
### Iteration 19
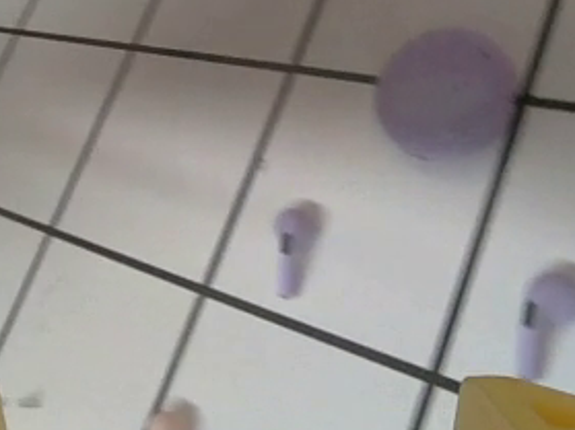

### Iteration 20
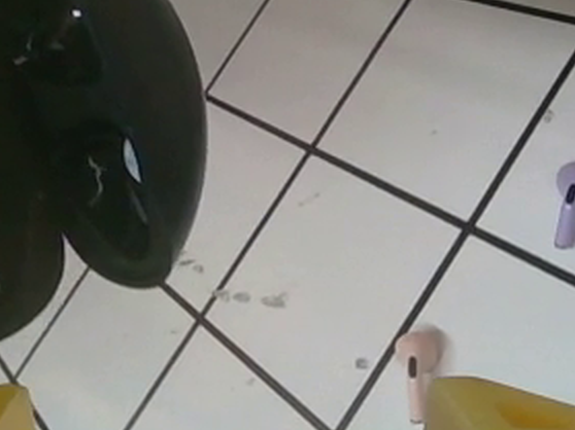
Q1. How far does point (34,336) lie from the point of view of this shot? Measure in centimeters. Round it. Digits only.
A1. 48

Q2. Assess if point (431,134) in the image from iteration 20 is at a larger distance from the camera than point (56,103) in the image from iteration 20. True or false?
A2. true

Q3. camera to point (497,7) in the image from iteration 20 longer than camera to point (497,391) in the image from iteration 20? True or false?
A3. true

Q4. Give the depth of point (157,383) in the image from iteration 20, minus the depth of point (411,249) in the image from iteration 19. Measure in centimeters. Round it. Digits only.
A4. 11

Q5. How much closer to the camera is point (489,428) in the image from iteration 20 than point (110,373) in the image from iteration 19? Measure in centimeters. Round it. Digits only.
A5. 26

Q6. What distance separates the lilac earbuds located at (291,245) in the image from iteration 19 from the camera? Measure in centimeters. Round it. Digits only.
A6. 31

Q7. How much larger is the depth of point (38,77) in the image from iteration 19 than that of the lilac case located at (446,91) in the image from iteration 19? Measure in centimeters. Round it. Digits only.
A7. 15

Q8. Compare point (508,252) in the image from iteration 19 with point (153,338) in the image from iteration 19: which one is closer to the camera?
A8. point (508,252) in the image from iteration 19

